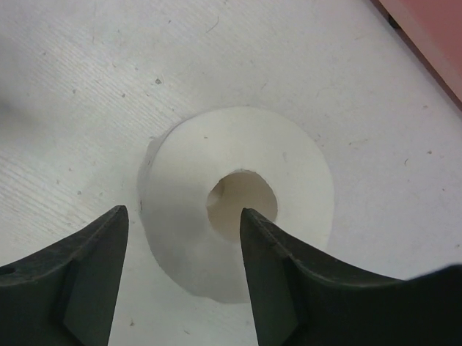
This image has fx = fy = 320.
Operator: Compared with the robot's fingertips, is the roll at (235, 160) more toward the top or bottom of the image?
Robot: top
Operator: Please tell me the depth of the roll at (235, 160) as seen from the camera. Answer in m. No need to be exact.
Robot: 0.17
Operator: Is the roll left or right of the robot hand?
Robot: right
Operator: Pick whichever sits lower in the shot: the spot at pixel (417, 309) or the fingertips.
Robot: the spot at pixel (417, 309)
